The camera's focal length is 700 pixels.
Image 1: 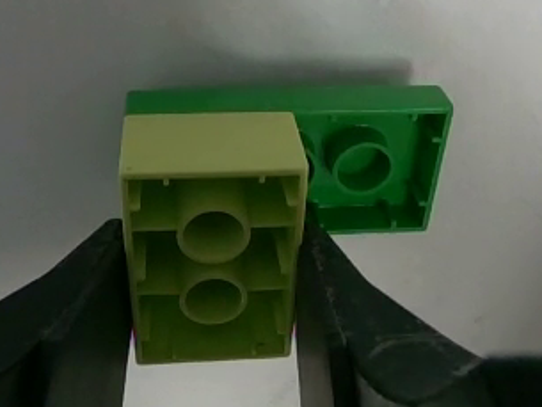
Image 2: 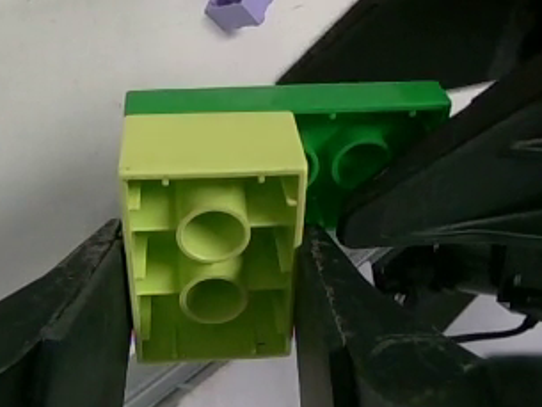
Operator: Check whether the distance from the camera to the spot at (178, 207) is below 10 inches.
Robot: yes
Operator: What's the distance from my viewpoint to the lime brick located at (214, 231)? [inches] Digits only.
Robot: 5.1
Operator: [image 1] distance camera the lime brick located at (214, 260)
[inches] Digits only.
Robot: 5.0
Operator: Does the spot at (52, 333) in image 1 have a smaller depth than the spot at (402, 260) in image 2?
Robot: yes
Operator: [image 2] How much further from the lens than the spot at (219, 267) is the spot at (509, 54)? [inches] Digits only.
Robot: 2.2
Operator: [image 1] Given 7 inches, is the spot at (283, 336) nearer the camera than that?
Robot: yes
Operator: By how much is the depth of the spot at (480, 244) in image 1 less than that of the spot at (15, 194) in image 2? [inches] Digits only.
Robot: 5.7
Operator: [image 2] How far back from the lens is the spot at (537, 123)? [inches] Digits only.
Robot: 5.1
